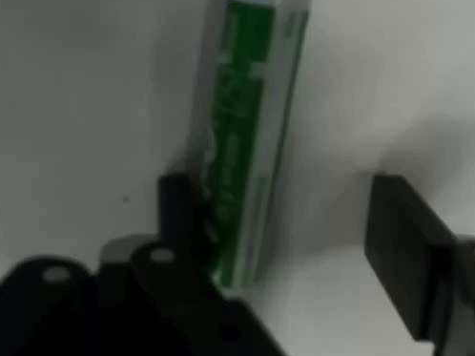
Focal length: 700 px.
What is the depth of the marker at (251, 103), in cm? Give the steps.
Actual size ≈ 2.1 cm
Opposite edges: (194, 93), (290, 111)
Size in the image = √((290 - 194)² + (111 - 93)²) = 98 px
Distance from the camera = focal length × actual size / size in the image = 700 × 2.1 / 98 = 15.0 cm
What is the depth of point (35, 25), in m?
0.146
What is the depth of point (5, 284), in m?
0.115
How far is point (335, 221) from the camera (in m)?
0.160
